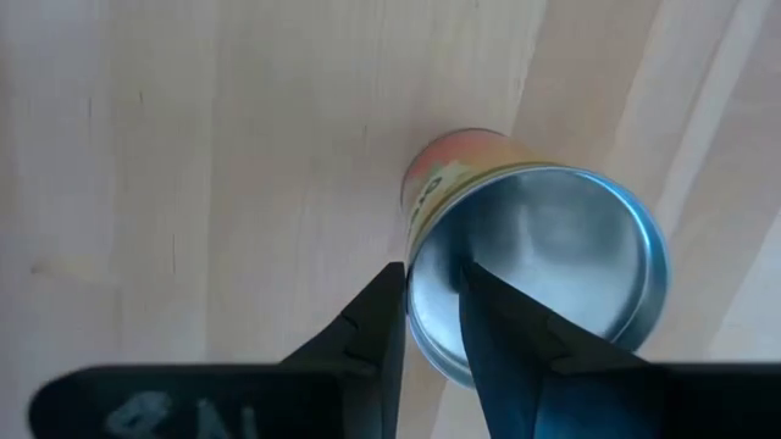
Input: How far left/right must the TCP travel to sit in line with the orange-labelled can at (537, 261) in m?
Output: right: 0.035 metres
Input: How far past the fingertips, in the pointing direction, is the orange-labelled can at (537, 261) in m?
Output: 0.014 metres
